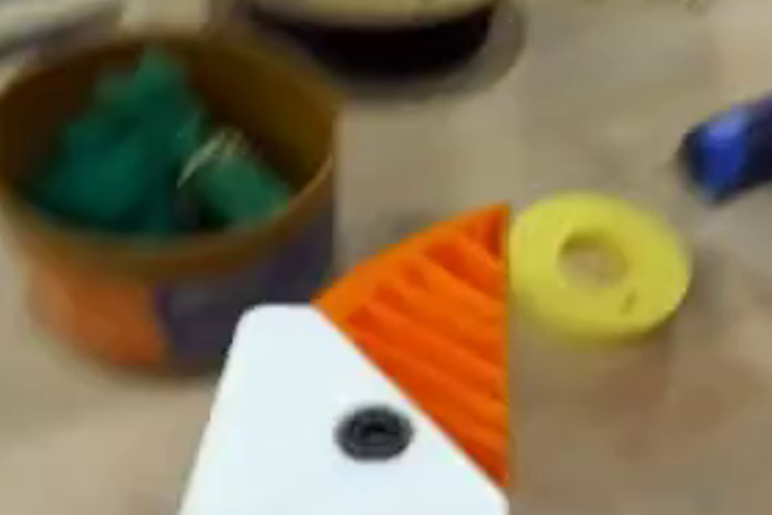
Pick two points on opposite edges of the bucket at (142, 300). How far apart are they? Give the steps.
True size ≈ 14.6 cm
Edges: (154, 34), (154, 369)
Size in pixels = 369 - 34 = 335 px
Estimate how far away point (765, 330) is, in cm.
48.4
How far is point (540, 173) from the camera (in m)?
0.549
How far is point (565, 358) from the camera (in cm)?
45.7
